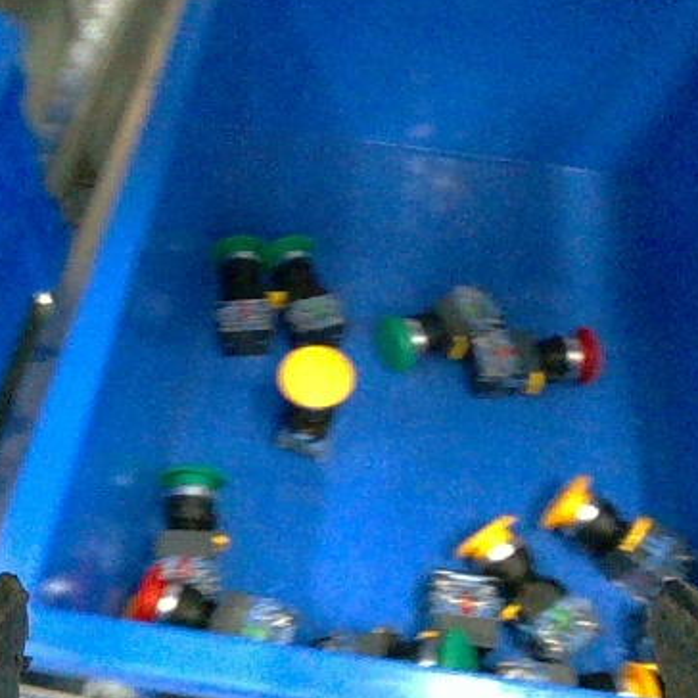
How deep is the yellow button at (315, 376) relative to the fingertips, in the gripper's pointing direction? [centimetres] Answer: 31.5
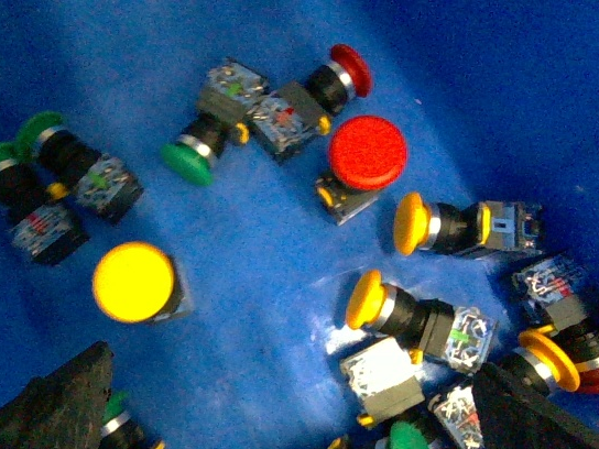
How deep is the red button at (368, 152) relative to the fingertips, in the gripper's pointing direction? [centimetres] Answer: 14.4
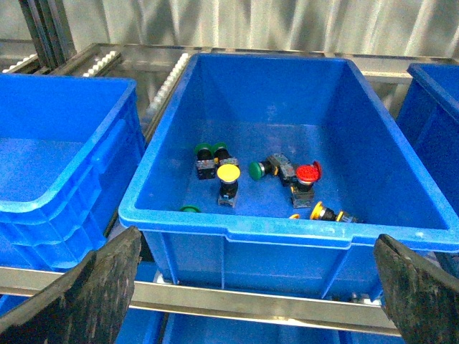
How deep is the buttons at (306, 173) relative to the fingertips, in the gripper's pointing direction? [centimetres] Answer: 37.8
